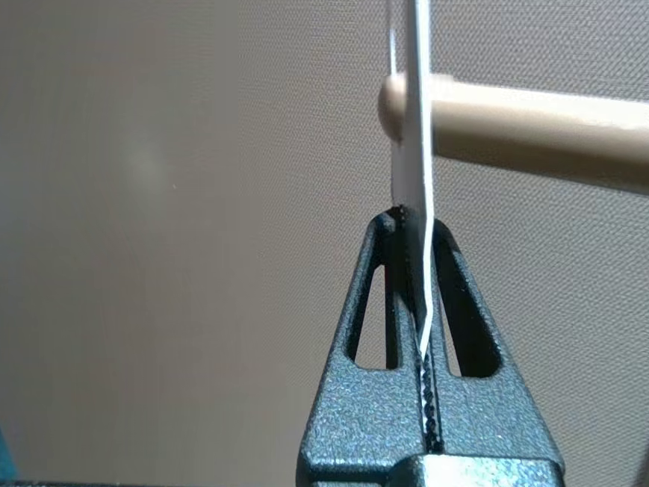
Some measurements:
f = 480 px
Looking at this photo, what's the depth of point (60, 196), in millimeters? about 413 mm
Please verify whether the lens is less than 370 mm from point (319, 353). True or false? true
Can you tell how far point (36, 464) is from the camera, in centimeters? about 77.7 cm
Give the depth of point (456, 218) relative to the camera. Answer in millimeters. about 189 mm
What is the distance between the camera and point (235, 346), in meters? about 0.318 m
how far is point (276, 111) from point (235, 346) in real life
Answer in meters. about 0.159 m
